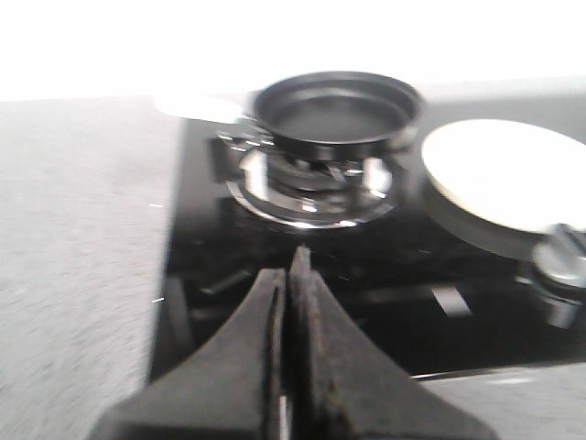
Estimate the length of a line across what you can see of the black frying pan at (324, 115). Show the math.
Actual span ≈ 15.0 cm
Edge pixels: (254, 116), (417, 116)
Apparent span = 417 - 254 = 163 px
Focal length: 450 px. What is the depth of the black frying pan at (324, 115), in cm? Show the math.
Depth = focal length * actual span / apparent span = 450 * 15.0 / 163 = 41.4 cm
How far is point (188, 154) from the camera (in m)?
0.53
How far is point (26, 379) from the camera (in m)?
0.29
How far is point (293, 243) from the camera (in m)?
0.39
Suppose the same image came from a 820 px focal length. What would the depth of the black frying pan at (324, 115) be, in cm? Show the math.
Depth = focal length * actual span / apparent span = 820 * 15.0 / 163 = 75.5 cm
